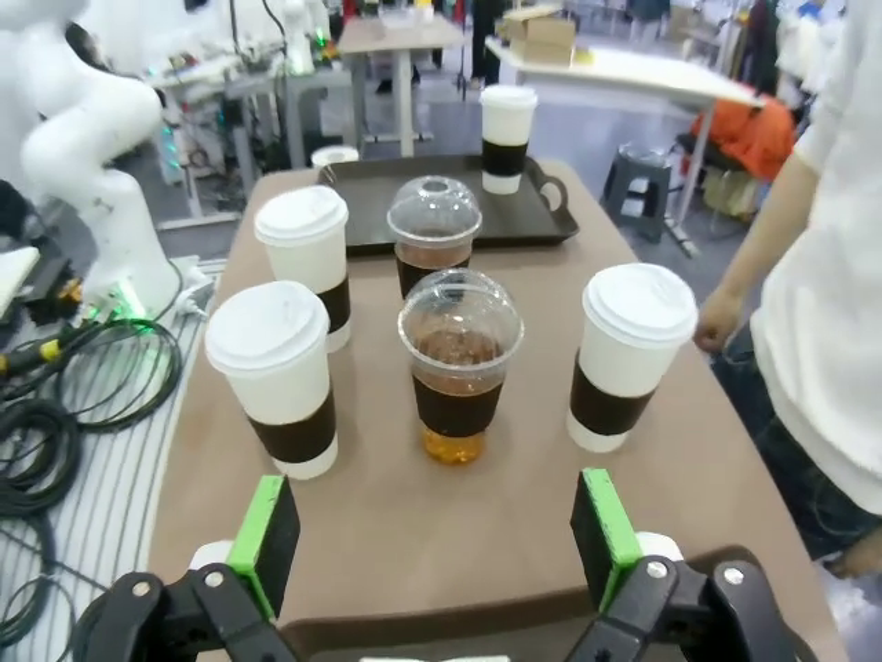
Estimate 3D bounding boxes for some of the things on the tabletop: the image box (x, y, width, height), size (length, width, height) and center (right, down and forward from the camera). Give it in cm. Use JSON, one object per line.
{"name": "clear plastic cup", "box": [398, 269, 126, 196], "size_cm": [7.2, 7.1, 17.2], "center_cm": [1.3, 4.8, 38.5]}

